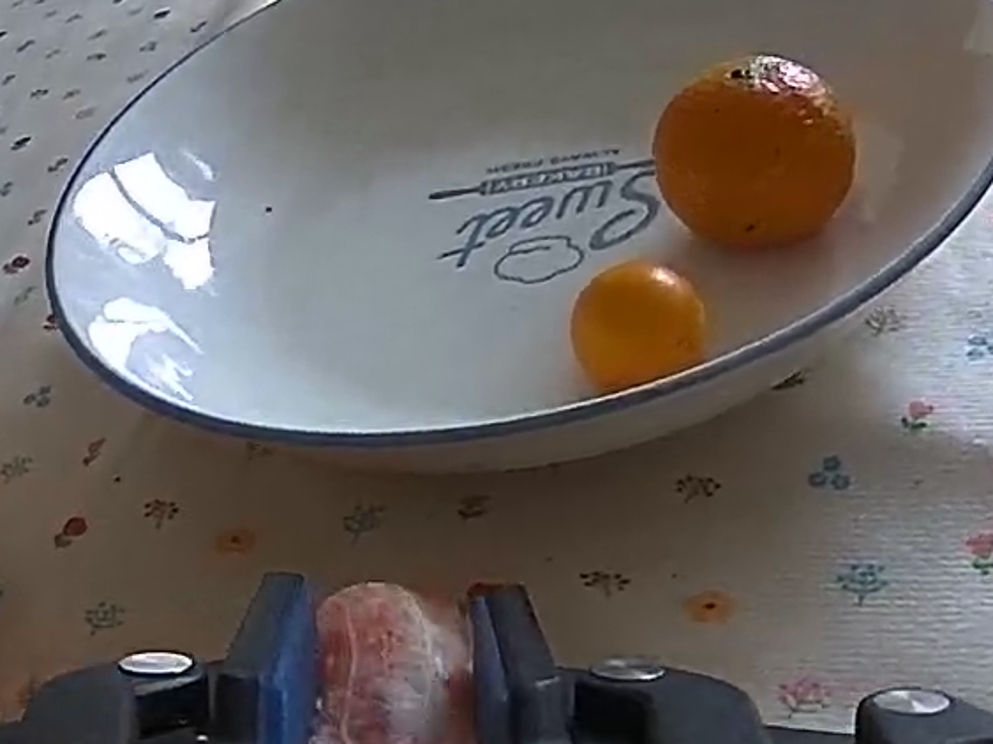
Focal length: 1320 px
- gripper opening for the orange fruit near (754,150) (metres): 0.040
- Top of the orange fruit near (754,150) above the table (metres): 0.039
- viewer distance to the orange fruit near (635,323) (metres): 0.222
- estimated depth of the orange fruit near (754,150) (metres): 0.241
